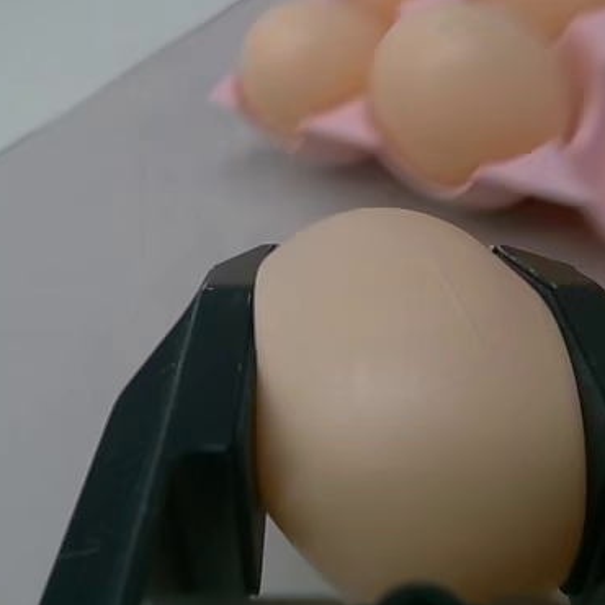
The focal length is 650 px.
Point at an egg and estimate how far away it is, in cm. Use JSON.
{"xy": [422, 457], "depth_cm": 6.0}
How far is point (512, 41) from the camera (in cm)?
12.5
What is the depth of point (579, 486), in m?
0.062
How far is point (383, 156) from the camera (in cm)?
13.7
